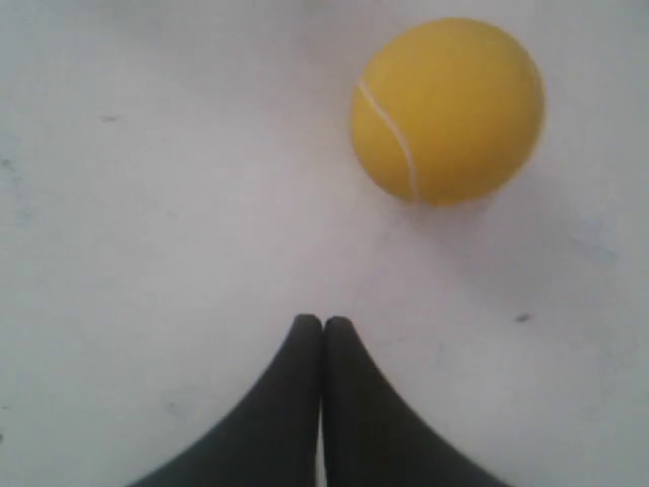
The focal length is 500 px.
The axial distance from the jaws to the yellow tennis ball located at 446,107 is 3.5cm.
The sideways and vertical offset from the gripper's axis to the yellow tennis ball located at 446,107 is 3.4cm to the right and 5.4cm up.
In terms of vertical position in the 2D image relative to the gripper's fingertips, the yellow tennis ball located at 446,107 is further up.
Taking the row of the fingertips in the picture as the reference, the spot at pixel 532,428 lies below it.
